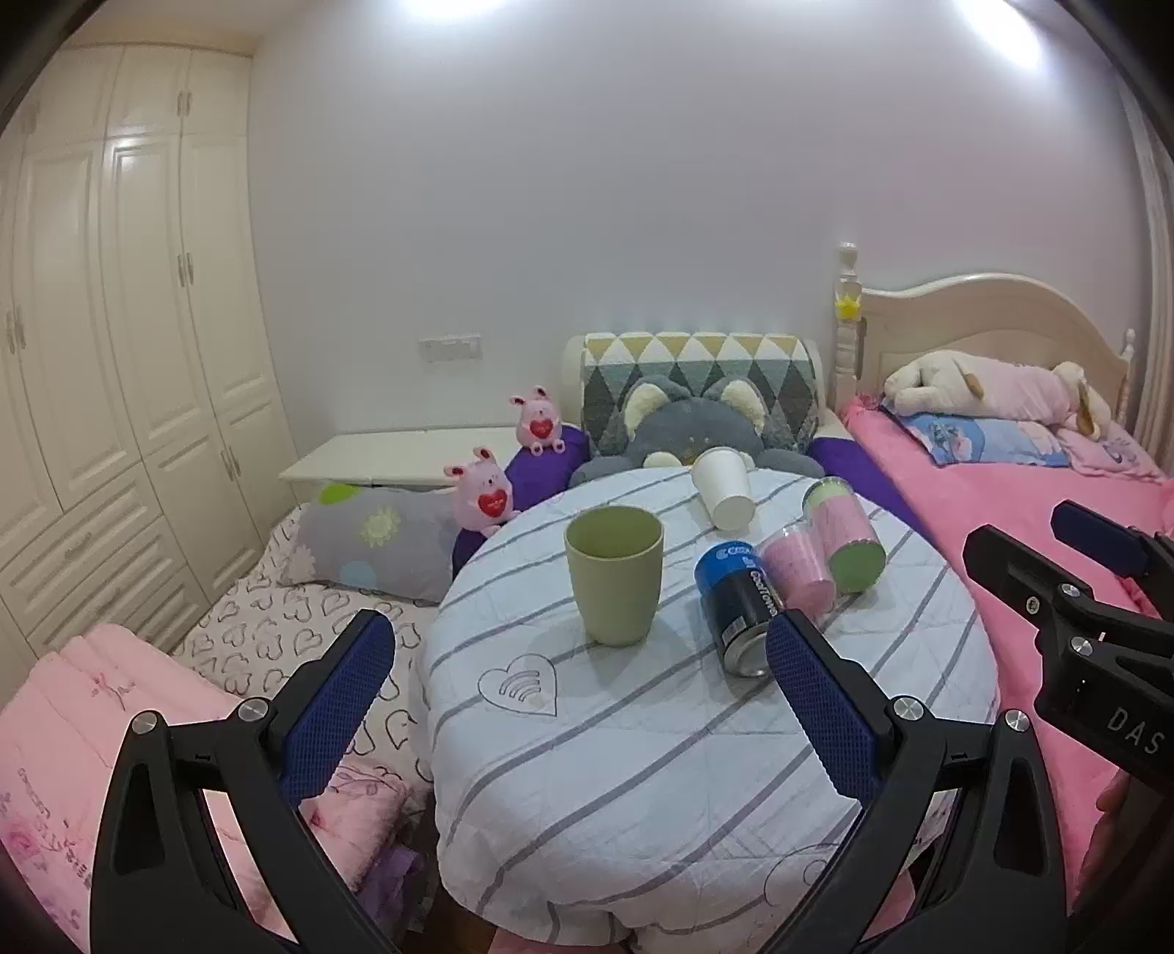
1. Wider than 6 inches? I mean the green cup.
No
2. How long is the green cup in reality, in inches?
4.9
3. Based on this photo, what's the distance between the table located at (623, 772) and the green cup located at (613, 572), in inches?
5.8
4. Which of these is closer to the viewer: the green cup or the table?
table
